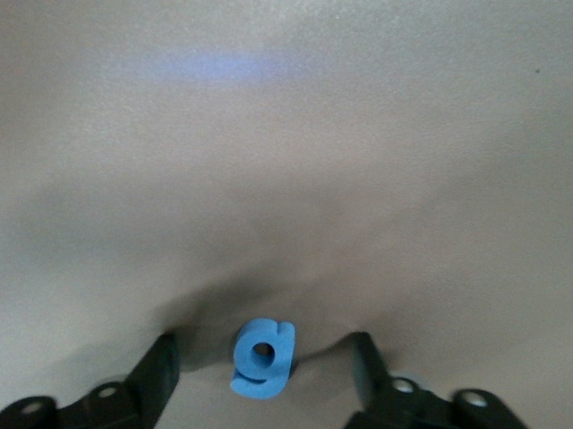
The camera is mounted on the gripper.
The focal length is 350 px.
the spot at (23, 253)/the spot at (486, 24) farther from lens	the spot at (23, 253)
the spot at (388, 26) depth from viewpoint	4.2 in
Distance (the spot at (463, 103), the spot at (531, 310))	3.6 in
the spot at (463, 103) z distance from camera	4.5 in
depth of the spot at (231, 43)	4.2 in
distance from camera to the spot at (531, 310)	5.6 in
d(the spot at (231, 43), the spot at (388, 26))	1.9 in
